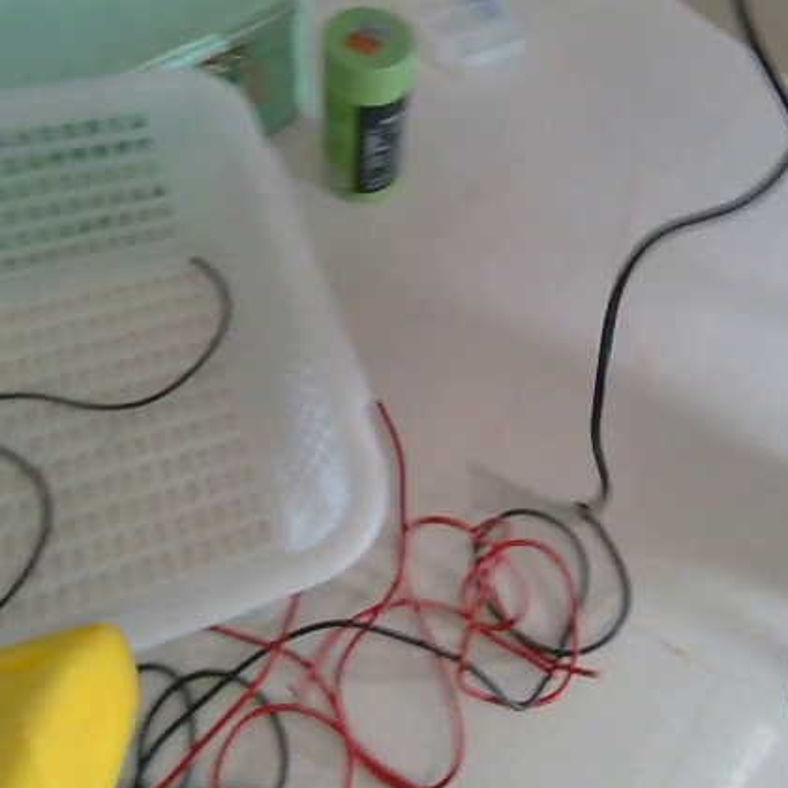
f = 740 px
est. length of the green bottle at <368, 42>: 109 millimetres
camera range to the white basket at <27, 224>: 381 millimetres
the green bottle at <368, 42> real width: 45 millimetres
